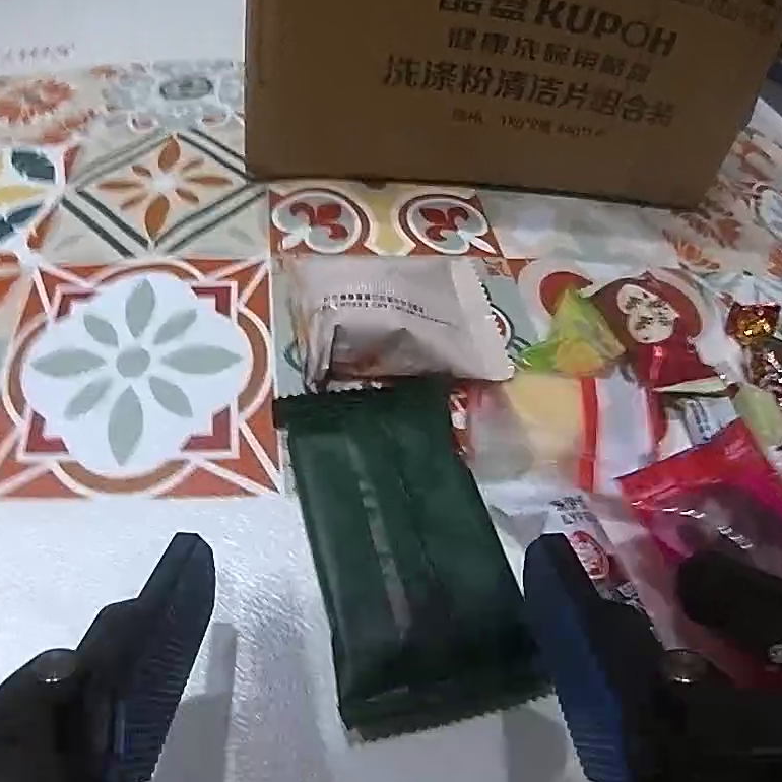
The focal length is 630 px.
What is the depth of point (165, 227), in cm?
22.4
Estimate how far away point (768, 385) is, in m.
0.202
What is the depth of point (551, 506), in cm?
16.5
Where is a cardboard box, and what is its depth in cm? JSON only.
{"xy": [476, 14], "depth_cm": 19.6}
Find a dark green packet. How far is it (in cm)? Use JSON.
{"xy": [426, 610], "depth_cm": 13.6}
